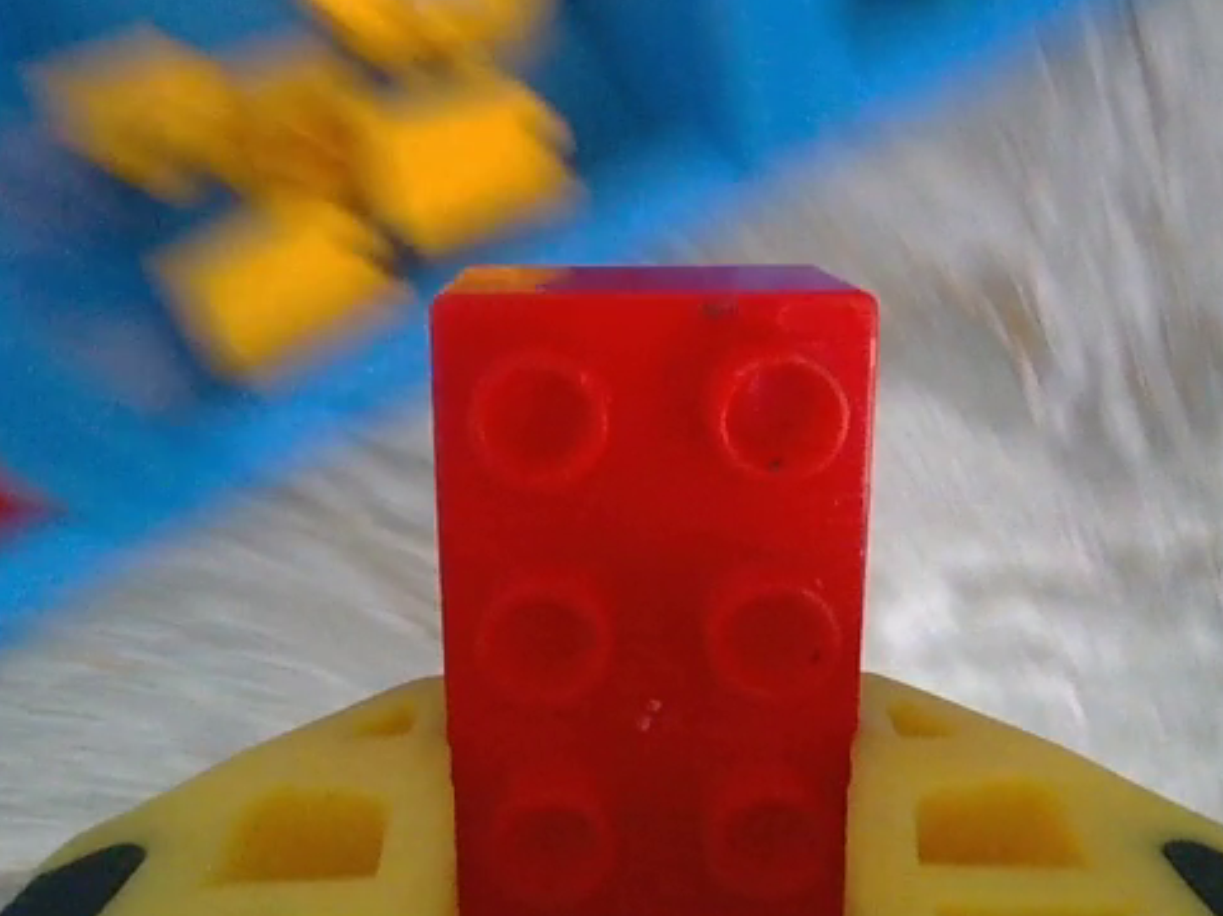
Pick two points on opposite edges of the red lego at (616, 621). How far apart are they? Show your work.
True span ≈ 2.8 cm
Edge pixels: (445, 621), (861, 621)
Span in pixels = 861 − 445 = 416 px
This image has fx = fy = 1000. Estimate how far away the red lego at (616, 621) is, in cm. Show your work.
Distance = focal length × true span / span in pixels = 1000 × 2.8 / 416 = 6.7 cm
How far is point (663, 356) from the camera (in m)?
0.063
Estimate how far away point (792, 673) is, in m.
0.067
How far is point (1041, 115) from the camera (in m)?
0.284
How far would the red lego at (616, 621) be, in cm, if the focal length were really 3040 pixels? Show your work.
Distance = focal length × true span / span in pixels = 3040 × 2.8 / 416 = 20.5 cm
